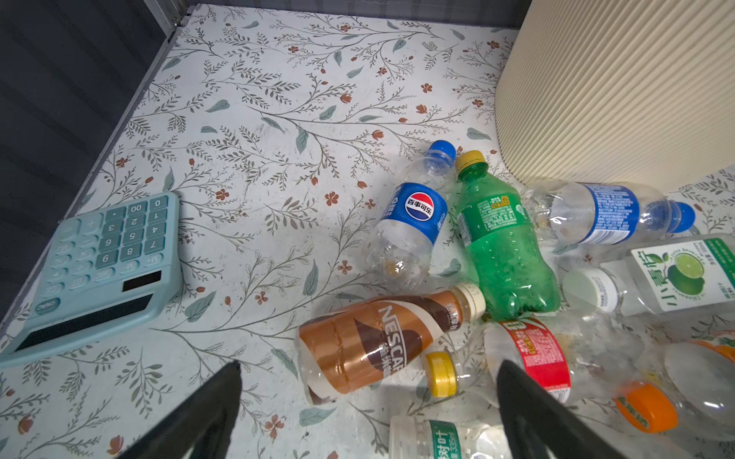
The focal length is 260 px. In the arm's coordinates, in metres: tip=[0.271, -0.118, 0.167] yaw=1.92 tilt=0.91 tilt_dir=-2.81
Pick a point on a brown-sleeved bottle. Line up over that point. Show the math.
Brown-sleeved bottle: at (373, 341)
Going straight down, the gripper lands at: (363, 370)
Gap right in the image ~ 0.008 m
Gap up in the image ~ 0.017 m
Image right, in the arm's axes = (cos(yaw), sin(yaw)) = (cos(1.92), sin(1.92)) = (-0.342, 0.940)
Image up, in the arm's axes = (-sin(yaw), cos(yaw)) = (-0.940, -0.342)
Move = gap right * image right + gap up * image up = 0.008 * (-0.342, 0.940) + 0.017 * (-0.940, -0.342) = (-0.019, 0.002) m
Target = tip + move = (0.271, -0.118) + (-0.019, 0.002) = (0.252, -0.116) m
Distance to move = sqrt((-0.019)**2 + 0.002**2) = 0.019 m
Lined up before the move (within 0.02 m)? 0.019 < 0.02, so yes
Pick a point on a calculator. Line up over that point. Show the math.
Calculator: at (103, 258)
Going straight down, the gripper lands at: (363, 370)
Gap right in the image ~ -0.247 m
Gap up in the image ~ 0.091 m
Image right, in the arm's axes = (cos(yaw), sin(yaw)) = (cos(1.92), sin(1.92)) = (-0.342, 0.940)
Image up, in the arm's axes = (-sin(yaw), cos(yaw)) = (-0.940, -0.342)
Move = gap right * image right + gap up * image up = -0.247 * (-0.342, 0.940) + 0.091 * (-0.940, -0.342) = (-0.001, -0.263) m
Target = tip + move = (0.271, -0.118) + (-0.001, -0.263) = (0.270, -0.381) m
Distance to move = sqrt((-0.001)**2 + (-0.263)**2) = 0.263 m
Lined up before the move (within 0.02 m)? 0.263 >= 0.02, so no
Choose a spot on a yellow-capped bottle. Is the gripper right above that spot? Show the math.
Yellow-capped bottle: at (439, 373)
Going straight down, the gripper lands at: (363, 370)
Gap right in the image ~ 0.058 m
Gap up in the image ~ -0.003 m
Image right, in the arm's axes = (cos(yaw), sin(yaw)) = (cos(1.92), sin(1.92)) = (-0.342, 0.940)
Image up, in the arm's axes = (-sin(yaw), cos(yaw)) = (-0.940, -0.342)
Move = gap right * image right + gap up * image up = 0.058 * (-0.342, 0.940) + (-0.003) * (-0.940, -0.342) = (-0.017, 0.056) m
Target = tip + move = (0.271, -0.118) + (-0.017, 0.056) = (0.254, -0.062) m
Distance to move = sqrt((-0.017)**2 + 0.056**2) = 0.059 m
Lined up (within 0.02 m)? 0.059 >= 0.02, so no
